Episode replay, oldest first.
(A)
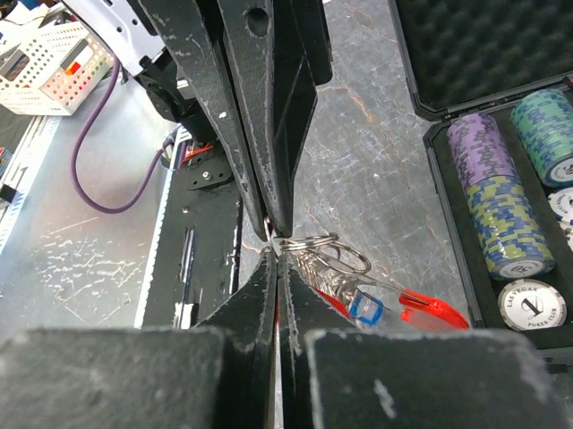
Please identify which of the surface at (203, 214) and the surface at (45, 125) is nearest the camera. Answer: The surface at (203, 214).
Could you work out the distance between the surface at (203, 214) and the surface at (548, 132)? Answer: 36.4 cm.
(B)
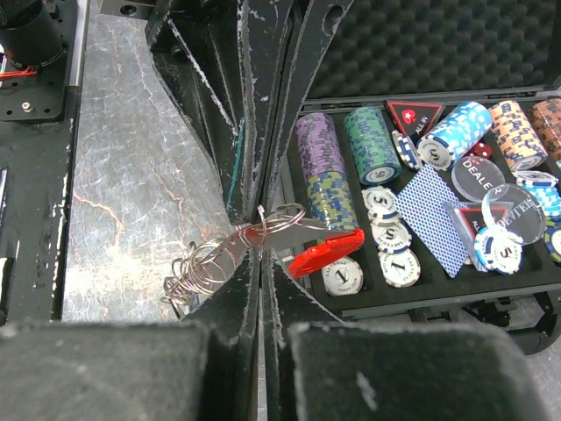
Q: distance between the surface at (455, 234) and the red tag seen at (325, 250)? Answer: 19.8 cm.
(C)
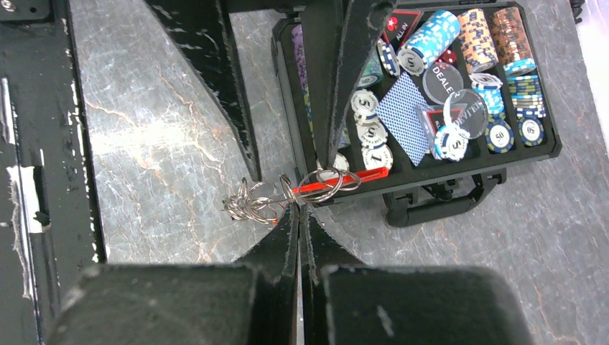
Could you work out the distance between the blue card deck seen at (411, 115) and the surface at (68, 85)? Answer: 37.7 cm.
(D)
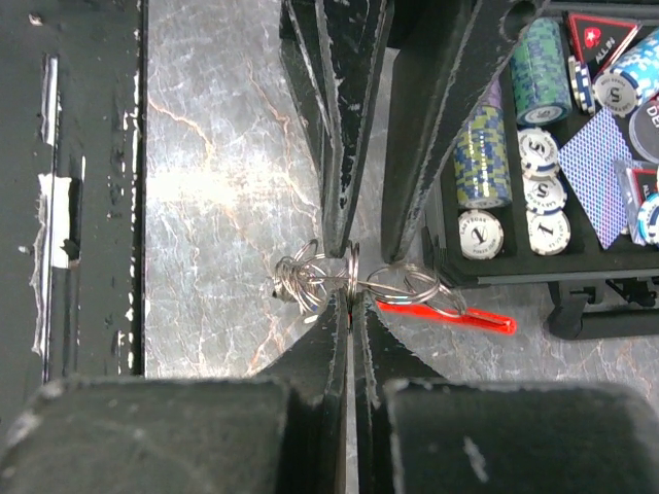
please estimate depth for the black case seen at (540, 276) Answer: 30.6 cm.
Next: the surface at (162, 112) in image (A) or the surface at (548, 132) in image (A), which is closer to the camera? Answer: The surface at (548, 132) in image (A).
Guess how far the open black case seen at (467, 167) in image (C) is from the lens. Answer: 35.4 cm.
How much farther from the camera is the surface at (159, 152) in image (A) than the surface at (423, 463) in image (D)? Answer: 55.6 cm.
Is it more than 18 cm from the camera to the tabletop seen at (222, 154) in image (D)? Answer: Yep.
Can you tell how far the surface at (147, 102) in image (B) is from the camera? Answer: 43.8 cm.
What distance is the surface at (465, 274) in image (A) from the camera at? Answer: 27.1 cm.
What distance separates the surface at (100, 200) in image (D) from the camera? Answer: 35.4 cm.
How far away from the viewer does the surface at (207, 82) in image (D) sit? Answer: 37.1 cm.
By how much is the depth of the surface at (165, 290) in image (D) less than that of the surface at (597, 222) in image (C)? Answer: 10.4 cm.
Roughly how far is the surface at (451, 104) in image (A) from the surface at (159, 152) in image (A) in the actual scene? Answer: 41.4 cm.
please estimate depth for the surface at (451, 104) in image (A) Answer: 35.8 cm.
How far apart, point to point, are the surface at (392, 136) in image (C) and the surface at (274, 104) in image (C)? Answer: 14.5 cm.
